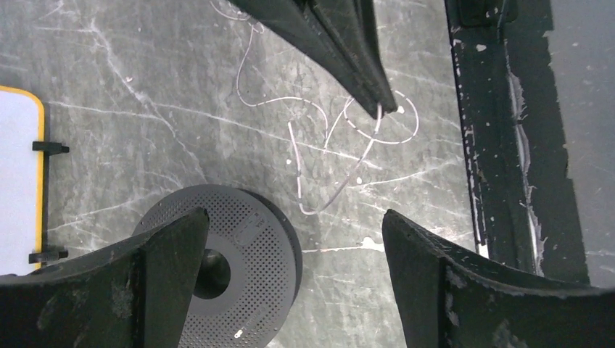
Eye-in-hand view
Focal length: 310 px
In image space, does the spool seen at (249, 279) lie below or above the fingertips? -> below
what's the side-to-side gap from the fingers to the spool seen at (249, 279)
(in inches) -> left: 2.2 inches
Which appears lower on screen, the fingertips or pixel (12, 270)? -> pixel (12, 270)
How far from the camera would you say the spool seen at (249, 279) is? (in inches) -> 13.4 inches
